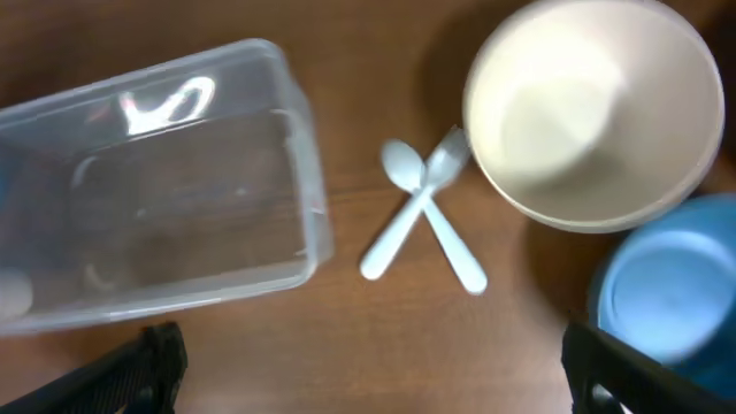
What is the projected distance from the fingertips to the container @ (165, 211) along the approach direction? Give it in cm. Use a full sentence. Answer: Ignoring sideways offset, the container @ (165, 211) is ahead of the fingertips along the approach axis by 28.5 cm.
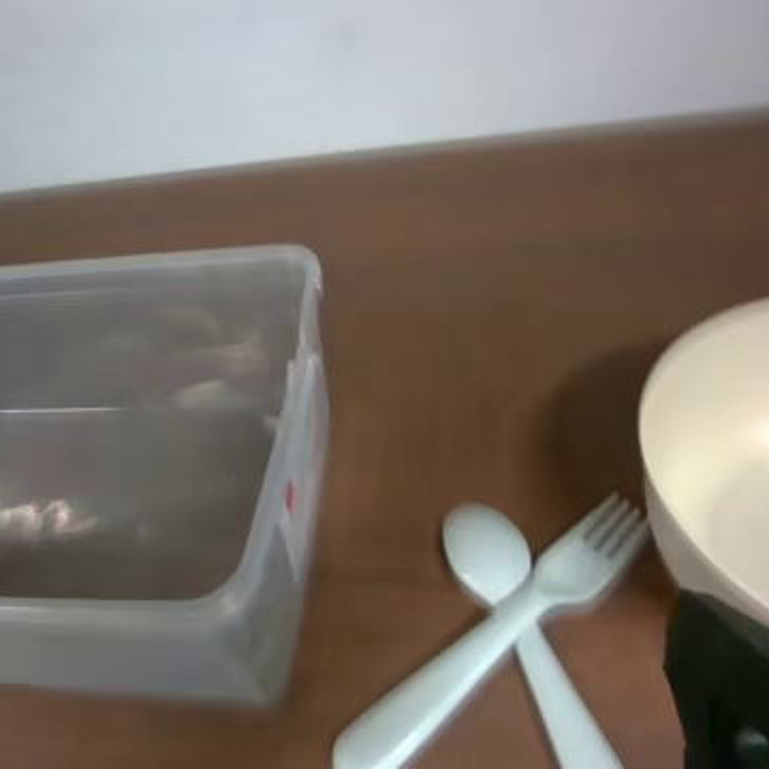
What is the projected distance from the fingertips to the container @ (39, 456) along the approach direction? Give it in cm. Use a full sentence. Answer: Ignoring sideways offset, the container @ (39, 456) is ahead of the fingertips along the approach axis by 27.4 cm.
